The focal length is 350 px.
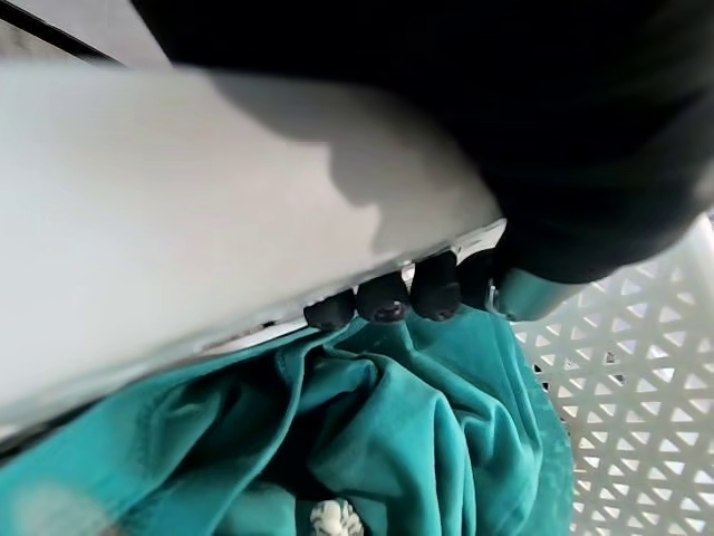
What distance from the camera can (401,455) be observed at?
105 millimetres

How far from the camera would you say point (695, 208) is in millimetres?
61

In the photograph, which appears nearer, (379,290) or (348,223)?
(348,223)

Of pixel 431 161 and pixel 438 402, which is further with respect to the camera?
pixel 438 402

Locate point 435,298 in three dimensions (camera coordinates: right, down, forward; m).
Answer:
(0.021, 0.003, 0.103)

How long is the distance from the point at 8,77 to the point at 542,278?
10.2 centimetres

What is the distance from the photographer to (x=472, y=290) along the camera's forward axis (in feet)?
0.362

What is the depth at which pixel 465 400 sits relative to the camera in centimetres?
14.5

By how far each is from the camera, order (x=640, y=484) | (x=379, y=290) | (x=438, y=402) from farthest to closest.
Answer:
(x=640, y=484) → (x=438, y=402) → (x=379, y=290)

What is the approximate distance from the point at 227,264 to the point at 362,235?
0.085 ft

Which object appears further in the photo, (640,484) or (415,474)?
(640,484)

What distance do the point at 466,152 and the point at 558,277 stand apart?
3.9 centimetres

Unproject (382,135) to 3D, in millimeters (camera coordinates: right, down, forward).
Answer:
(3, -29, 67)

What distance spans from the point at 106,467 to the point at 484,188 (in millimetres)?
108

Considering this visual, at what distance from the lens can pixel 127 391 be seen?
0.086m

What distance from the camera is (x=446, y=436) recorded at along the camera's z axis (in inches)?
4.61

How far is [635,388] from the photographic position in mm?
202

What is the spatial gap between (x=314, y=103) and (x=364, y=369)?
8.2 centimetres

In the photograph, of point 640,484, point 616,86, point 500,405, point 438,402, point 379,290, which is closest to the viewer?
point 616,86

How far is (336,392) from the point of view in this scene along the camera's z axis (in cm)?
11.4

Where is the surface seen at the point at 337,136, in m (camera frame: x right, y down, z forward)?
(-0.005, -0.027, 0.063)

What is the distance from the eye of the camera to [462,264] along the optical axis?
109mm

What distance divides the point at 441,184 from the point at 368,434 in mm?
75
